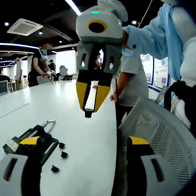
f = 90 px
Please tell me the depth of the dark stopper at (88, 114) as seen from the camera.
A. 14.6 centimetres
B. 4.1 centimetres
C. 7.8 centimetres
A. 14.6 centimetres
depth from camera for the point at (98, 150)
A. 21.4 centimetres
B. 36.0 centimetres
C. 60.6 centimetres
A. 21.4 centimetres
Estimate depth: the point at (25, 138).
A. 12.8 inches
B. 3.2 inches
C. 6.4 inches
C. 6.4 inches
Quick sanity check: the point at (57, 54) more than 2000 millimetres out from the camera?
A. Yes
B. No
A. Yes
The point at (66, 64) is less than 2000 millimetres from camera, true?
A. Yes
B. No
B. No
